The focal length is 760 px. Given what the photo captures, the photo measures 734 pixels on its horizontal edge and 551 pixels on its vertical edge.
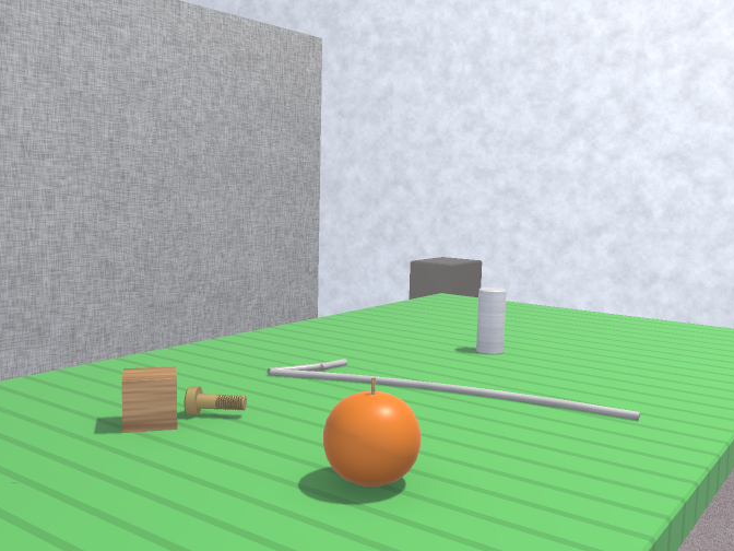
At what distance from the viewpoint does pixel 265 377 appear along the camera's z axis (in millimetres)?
720

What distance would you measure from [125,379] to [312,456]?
0.15 meters

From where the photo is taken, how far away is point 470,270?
6.754ft

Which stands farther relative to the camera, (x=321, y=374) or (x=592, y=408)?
(x=321, y=374)

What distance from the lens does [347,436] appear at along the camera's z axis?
446mm

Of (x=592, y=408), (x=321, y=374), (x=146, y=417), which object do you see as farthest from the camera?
(x=321, y=374)

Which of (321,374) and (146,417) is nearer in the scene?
(146,417)

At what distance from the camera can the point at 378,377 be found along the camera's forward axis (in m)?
0.70

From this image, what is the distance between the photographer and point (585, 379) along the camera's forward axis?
73.9cm

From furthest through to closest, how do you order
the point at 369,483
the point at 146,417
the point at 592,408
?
the point at 592,408
the point at 146,417
the point at 369,483

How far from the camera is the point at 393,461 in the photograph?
446mm

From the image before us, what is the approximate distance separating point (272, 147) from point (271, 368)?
0.70m

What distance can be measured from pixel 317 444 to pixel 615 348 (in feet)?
1.58

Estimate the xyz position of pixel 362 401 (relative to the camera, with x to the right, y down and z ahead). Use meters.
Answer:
(-0.003, 0.076, 0.458)

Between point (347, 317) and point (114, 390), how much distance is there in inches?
17.06

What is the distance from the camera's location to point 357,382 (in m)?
0.71

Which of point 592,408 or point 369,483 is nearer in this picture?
point 369,483

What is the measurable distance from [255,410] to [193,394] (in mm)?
53

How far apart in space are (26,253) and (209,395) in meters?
0.53

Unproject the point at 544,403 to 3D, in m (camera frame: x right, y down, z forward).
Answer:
(0.152, 0.110, 0.647)

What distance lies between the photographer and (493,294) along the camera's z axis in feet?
2.72

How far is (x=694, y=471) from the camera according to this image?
1.650 feet

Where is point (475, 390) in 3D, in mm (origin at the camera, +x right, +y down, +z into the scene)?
(97, 102, 672)
